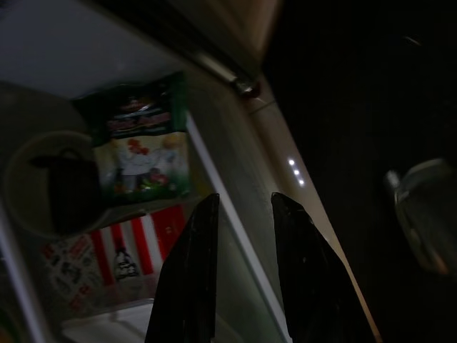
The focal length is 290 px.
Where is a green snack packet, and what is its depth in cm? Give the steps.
Position in the image: (136, 121)
Endpoints: (127, 84), (151, 200)
Span in pixels = √((151 − 127)² + (200 − 84)²) = 118 px
True span ≈ 15.1 cm
Depth = focal length × true span / span in pixels = 290 × 15.1 / 118 = 37.1 cm
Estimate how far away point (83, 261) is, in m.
0.35
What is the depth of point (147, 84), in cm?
37.4
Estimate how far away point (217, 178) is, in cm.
38.9
